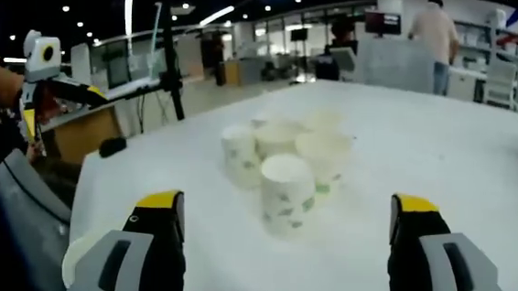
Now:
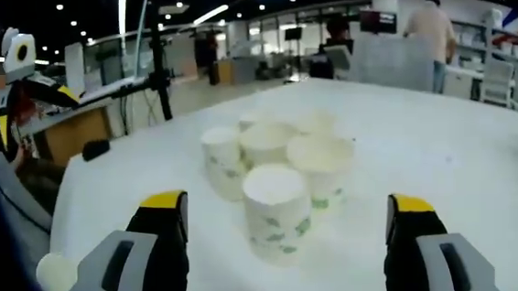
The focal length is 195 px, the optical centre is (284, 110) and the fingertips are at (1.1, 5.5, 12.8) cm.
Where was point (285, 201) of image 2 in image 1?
[295, 181]
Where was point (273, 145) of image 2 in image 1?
[284, 139]
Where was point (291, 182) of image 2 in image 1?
[299, 168]
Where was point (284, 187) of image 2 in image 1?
[294, 170]
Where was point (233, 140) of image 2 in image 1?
[249, 136]
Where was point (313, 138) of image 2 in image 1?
[318, 135]
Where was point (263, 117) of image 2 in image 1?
[273, 116]
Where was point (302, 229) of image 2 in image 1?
[307, 205]
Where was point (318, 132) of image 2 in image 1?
[324, 130]
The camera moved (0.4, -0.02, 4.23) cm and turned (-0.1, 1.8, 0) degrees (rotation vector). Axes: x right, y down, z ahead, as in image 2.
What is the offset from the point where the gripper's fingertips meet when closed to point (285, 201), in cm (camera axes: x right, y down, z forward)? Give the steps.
In image 1: (295, 181)
Lens distortion: too large to triangulate
Estimated depth: about 13.0 cm
Right of the camera: about 0.1 cm
Down from the camera: about 6.6 cm
From the fingertips = (right, down, depth) - fingertips = (0.1, 6.6, 13.0) - (1.1, 5.5, 12.8) = (-1.0, 1.1, 0.2) cm
Between the fingers? maybe
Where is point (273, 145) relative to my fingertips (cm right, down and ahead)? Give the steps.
In image 1: (284, 139)
Lens distortion: small
With the camera's turn undone = (284, 139) rotated by (0.1, -1.8, 0) degrees = (278, 139)
Parallax in y = 139 - 145 = -6 px, too small to triangulate
Estimated depth: about 20.5 cm
Right of the camera = (x - centre x) * depth / focal length = (273 - 284) * 20.5 / 195 = -1.2 cm
Down from the camera = (y - centre y) * depth / focal length = (145 - 110) * 20.5 / 195 = 3.7 cm
From the fingertips = (right, down, depth) - fingertips = (-1.2, 3.7, 20.5) - (1.1, 5.5, 12.8) = (-2.3, -1.8, 7.7) cm
Between the fingers? no
